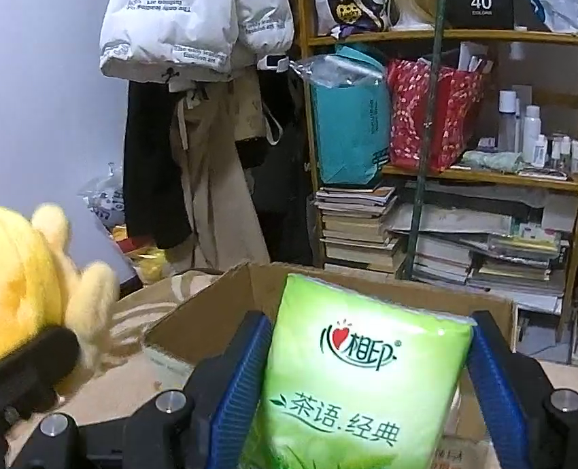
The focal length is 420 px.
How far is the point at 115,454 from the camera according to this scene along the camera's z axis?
0.074m

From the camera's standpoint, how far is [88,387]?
40.2cm

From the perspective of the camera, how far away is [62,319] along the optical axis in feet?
0.402

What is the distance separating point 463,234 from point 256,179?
0.595m

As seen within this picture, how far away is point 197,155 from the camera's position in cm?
108.2

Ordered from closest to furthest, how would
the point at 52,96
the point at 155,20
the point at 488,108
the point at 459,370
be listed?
the point at 459,370
the point at 155,20
the point at 488,108
the point at 52,96

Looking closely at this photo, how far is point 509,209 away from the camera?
923mm

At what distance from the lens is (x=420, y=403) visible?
9.2 centimetres

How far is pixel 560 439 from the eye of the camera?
0.202 ft

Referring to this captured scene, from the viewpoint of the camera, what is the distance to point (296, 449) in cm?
10.0

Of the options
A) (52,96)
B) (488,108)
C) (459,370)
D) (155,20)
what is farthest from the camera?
(52,96)

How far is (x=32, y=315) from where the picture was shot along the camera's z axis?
11.4cm

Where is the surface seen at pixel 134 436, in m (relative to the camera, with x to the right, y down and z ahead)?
(-0.032, 0.040, 0.073)

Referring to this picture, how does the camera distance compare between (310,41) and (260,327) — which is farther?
(310,41)

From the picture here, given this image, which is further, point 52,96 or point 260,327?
point 52,96

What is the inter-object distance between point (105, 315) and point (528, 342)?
1056 millimetres

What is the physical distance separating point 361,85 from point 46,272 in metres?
0.860

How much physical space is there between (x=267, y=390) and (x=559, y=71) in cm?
113.9

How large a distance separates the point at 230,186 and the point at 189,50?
0.434m

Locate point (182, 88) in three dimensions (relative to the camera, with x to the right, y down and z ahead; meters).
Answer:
(-0.276, -0.354, 0.982)

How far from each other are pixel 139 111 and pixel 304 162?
1.590 feet

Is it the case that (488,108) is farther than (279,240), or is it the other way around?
(279,240)

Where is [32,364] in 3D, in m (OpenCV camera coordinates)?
(-0.078, 0.039, 0.104)
